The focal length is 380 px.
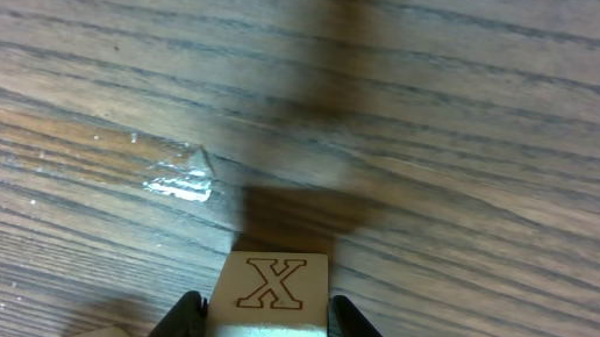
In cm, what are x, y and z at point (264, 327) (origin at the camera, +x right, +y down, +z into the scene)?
(-0.8, 3.5, 8.3)

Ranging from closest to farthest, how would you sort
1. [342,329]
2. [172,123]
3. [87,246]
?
1. [342,329]
2. [172,123]
3. [87,246]

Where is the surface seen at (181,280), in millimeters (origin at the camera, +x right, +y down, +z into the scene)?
(-40, 38, 123)

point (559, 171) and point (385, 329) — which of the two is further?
point (385, 329)

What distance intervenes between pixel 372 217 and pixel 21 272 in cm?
12.2

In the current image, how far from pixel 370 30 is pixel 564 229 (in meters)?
0.077

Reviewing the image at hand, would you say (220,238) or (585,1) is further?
(220,238)

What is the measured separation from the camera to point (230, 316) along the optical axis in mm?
84

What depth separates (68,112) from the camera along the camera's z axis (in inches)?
3.87

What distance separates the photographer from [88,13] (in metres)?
0.087

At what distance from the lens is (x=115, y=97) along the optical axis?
0.096m

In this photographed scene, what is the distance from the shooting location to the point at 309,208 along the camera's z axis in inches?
4.25

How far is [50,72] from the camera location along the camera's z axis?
93 millimetres

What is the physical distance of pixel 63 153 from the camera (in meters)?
0.104

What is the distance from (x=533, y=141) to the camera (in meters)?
0.096

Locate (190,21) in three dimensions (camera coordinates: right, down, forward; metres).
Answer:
(-0.026, -0.034, 0.087)

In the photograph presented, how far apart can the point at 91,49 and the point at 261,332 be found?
0.079 meters

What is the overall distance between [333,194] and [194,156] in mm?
40

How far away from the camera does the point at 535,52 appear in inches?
3.43

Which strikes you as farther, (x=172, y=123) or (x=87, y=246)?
(x=87, y=246)

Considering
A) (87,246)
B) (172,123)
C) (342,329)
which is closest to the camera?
(342,329)

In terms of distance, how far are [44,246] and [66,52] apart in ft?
0.223
